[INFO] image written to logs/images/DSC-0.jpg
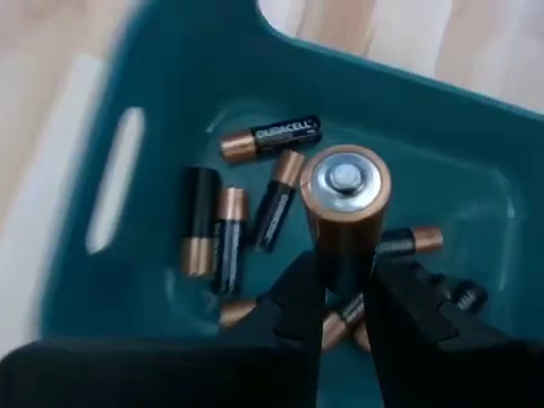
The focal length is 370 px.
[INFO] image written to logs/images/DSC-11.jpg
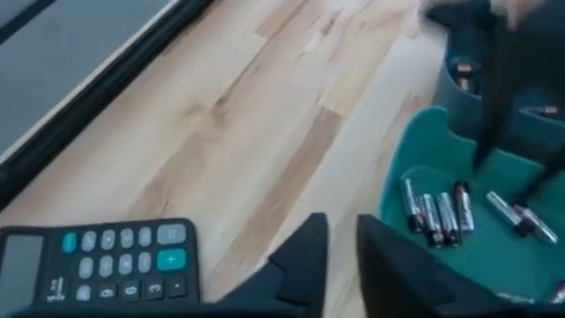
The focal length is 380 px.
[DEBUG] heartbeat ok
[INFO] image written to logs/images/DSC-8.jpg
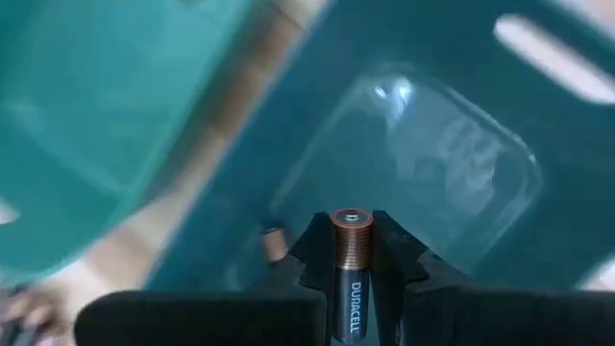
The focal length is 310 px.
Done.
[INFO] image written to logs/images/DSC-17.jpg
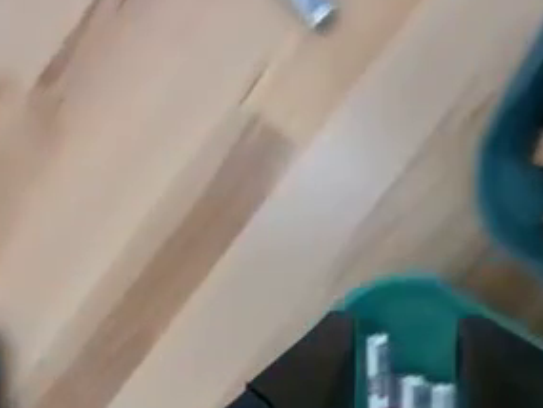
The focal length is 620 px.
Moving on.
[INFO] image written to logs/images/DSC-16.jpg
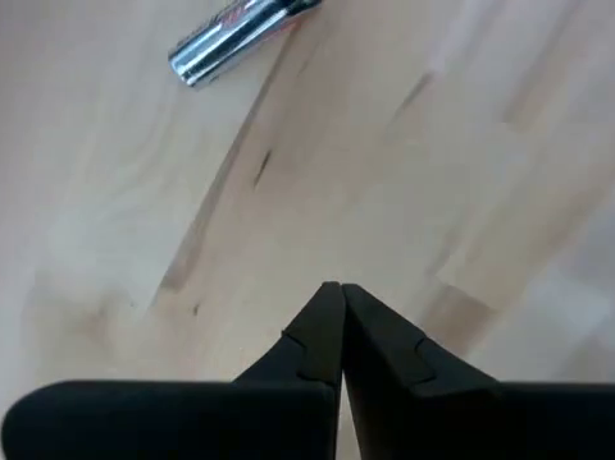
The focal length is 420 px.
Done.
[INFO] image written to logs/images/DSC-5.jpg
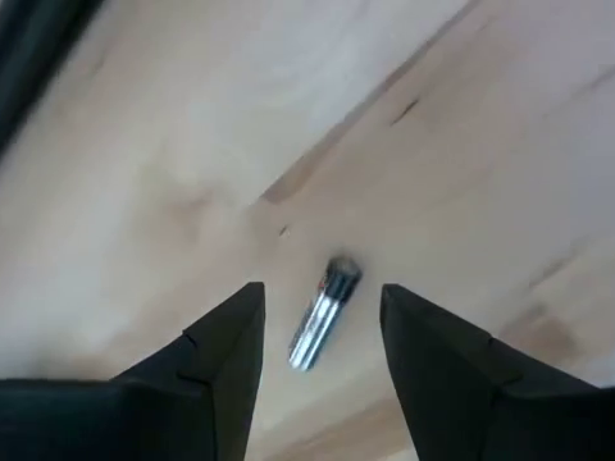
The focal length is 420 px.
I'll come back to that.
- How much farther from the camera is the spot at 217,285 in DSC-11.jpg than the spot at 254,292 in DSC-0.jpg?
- 140 mm.
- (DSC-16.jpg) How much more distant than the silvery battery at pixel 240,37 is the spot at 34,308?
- 33 mm.
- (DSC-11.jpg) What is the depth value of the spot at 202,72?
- 430 mm.
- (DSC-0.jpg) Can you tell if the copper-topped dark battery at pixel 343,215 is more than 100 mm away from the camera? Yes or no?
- No.
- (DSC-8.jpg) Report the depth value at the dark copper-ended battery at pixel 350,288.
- 93 mm.
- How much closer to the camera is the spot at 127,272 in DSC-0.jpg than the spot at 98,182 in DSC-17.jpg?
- 192 mm.
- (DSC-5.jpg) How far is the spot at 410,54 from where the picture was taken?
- 137 mm.
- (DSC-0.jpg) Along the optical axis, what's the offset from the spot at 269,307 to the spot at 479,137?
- 103 mm.
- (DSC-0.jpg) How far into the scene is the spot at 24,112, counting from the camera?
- 183 mm.
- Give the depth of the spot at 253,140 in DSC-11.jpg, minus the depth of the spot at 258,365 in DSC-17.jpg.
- 80 mm.
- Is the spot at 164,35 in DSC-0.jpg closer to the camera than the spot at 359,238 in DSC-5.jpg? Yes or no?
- Yes.
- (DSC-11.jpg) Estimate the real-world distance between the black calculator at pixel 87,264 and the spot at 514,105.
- 323 mm.
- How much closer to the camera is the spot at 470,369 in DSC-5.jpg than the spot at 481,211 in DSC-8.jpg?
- 103 mm.
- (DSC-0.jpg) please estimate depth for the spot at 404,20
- 202 mm.
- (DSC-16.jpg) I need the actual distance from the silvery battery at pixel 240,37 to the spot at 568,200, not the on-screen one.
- 135 mm.
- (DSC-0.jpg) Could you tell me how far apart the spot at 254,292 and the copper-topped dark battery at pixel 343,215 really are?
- 126 mm.
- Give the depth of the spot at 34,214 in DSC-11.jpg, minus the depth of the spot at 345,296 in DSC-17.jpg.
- 55 mm.
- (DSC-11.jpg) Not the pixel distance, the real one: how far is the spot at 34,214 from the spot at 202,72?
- 215 mm.
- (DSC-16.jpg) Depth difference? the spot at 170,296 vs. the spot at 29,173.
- 24 mm.
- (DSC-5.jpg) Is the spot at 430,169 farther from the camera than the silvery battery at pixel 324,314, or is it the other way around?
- The silvery battery at pixel 324,314.
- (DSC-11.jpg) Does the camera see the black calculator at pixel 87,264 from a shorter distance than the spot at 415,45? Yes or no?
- Yes.
